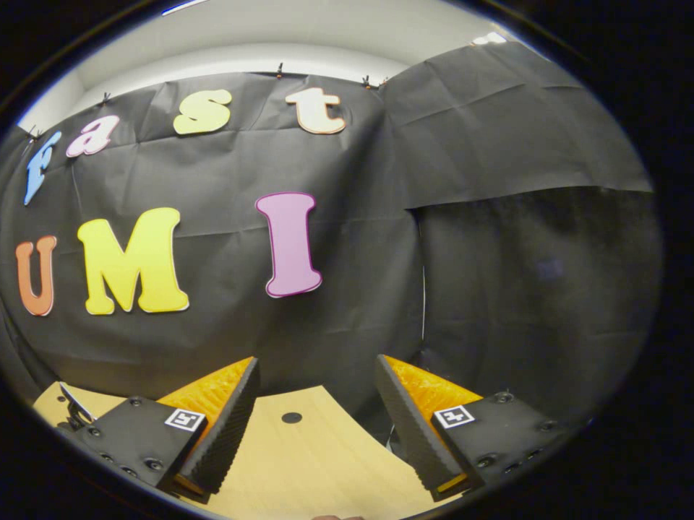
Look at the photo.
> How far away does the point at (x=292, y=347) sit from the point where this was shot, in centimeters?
Around 62.4 cm.
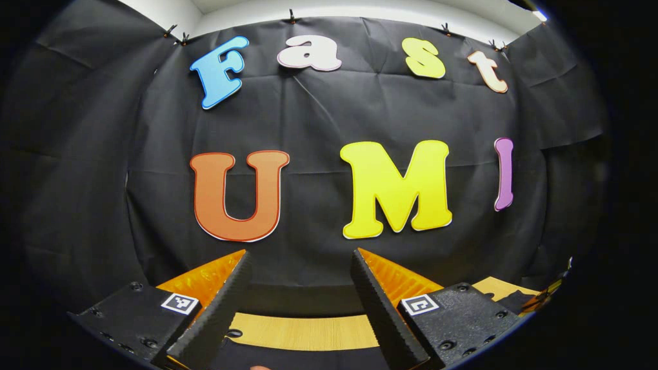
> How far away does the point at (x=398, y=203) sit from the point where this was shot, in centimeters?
Around 55.8 cm.
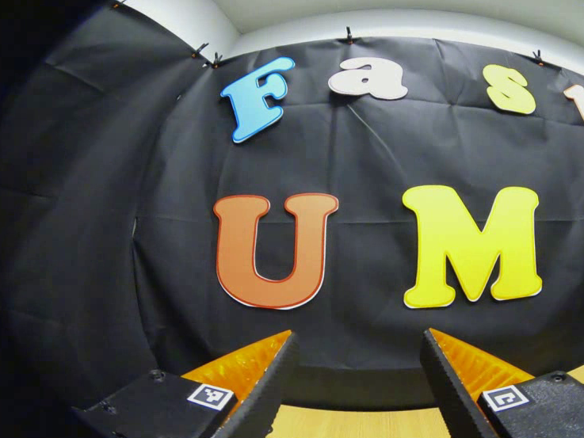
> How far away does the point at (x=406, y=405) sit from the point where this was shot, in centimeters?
Around 40.8 cm.
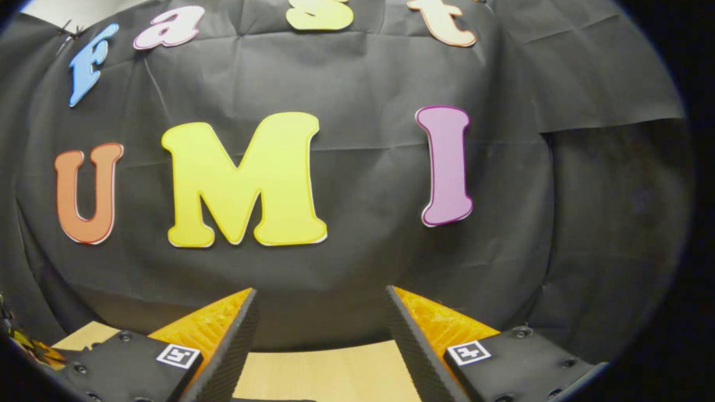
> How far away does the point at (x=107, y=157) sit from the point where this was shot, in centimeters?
Around 36.8 cm.
